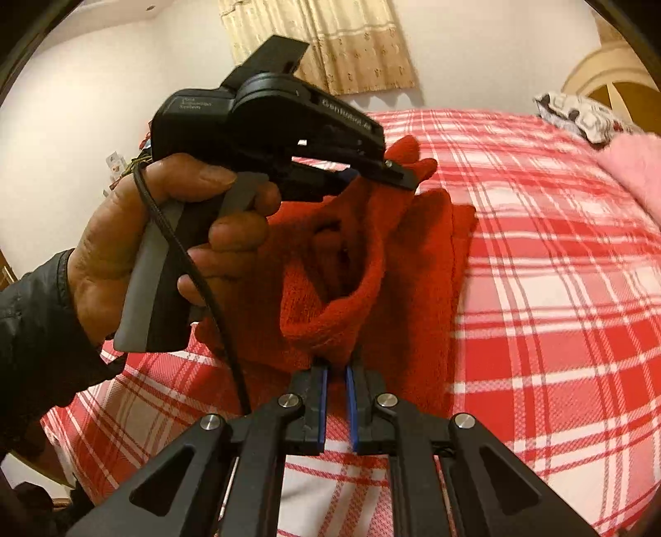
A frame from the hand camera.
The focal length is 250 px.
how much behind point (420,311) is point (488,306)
approx. 0.9 inches
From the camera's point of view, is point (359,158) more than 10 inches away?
no
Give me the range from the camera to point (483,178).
approx. 12.1 inches
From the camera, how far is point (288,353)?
approx. 5.7 inches
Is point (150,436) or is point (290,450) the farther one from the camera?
point (150,436)
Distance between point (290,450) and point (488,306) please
approx. 6.7 inches
